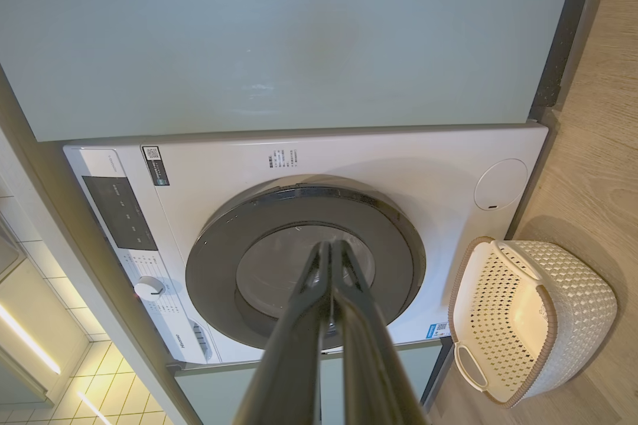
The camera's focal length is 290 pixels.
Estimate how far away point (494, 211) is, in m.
0.608
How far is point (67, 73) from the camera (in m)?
0.369
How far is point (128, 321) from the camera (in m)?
0.617
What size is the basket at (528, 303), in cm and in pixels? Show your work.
Actual span ≈ 32.4 cm
Edges: (470, 384), (566, 251)
Span in pixels = √((566 − 470)² + (384 − 251)²) = 164 px
